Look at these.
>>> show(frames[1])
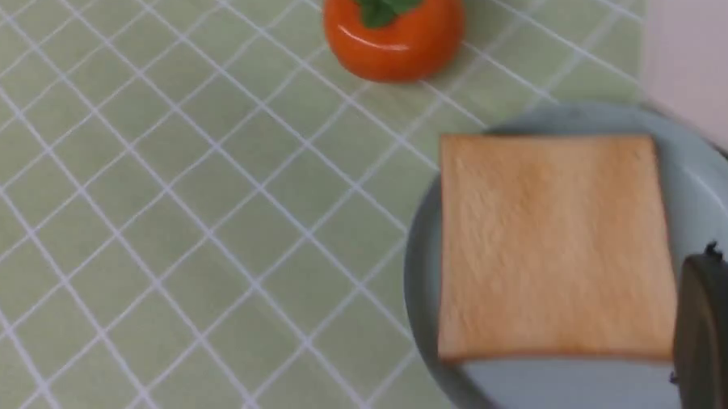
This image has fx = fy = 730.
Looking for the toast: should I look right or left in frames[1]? Right.
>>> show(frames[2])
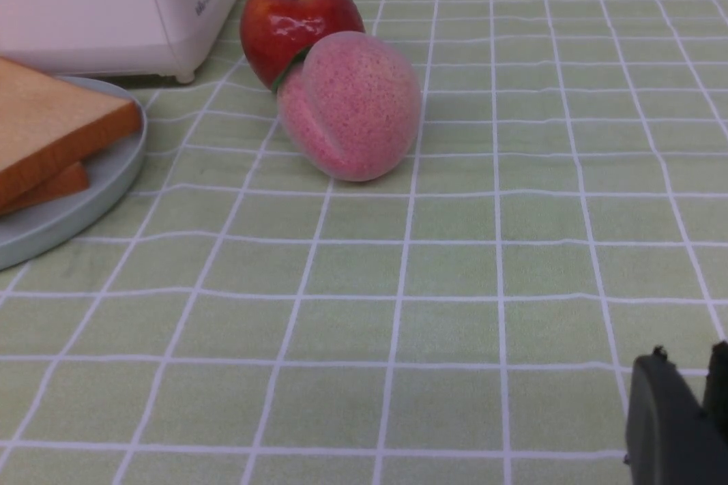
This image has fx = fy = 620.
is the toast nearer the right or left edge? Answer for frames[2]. Left.
